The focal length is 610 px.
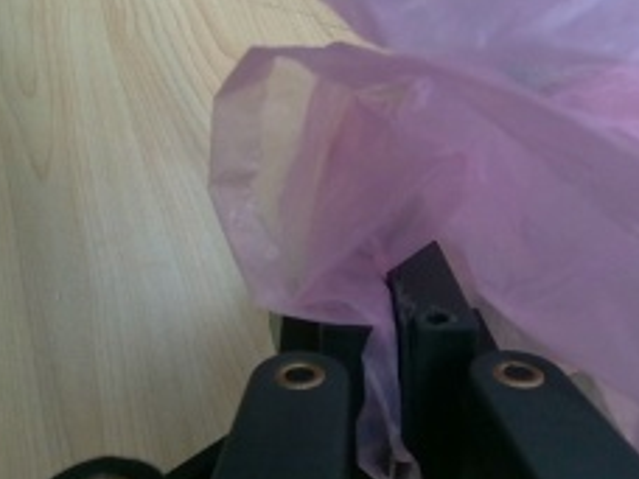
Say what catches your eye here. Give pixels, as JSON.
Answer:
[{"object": "bag", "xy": [601, 149]}]

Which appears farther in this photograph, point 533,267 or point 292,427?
point 533,267

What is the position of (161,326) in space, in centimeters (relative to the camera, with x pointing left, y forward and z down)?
(6.7, 25.7, 3.7)

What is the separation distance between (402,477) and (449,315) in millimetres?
23

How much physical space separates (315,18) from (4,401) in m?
0.358

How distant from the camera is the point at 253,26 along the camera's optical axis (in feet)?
1.371

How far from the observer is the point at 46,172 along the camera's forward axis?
27.1cm

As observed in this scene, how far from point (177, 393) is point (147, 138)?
0.136 metres

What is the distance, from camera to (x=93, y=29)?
13.25 inches

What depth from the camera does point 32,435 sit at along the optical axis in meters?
0.210

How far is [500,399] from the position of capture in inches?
2.56

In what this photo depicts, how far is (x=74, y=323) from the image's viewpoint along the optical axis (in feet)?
0.783

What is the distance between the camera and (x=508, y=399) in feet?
0.213

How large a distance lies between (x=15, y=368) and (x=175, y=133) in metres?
0.150

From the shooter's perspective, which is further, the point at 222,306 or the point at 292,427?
the point at 222,306

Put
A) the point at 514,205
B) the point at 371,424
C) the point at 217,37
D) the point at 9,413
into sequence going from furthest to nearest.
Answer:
the point at 217,37 → the point at 9,413 → the point at 514,205 → the point at 371,424

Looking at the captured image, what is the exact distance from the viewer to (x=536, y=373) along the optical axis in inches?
2.76

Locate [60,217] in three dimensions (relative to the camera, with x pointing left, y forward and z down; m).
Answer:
(0.111, 0.262, -0.010)
